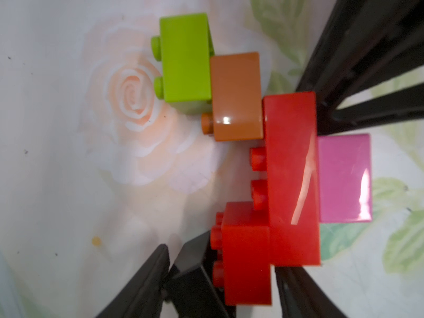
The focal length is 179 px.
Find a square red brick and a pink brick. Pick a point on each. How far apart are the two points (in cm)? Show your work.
Square red brick: pixel (245, 253), depth ~ 7.1 cm
Pink brick: pixel (345, 177), depth ~ 7.1 cm
Offset across the image ~ 4.9 cm
Depth offset = 7.1 - 7.1 = 0.0 cm
Straight-line distance = sqrt(offset across the image**2 + depth offset**2) = sqrt(4.9**2 + 0.0**2) = 4.9 cm
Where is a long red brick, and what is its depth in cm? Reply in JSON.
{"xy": [292, 178], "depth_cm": 7.1}
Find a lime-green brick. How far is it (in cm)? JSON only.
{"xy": [184, 60], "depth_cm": 7.8}
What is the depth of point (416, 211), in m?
0.099
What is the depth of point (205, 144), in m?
0.106
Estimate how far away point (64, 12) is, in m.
0.111
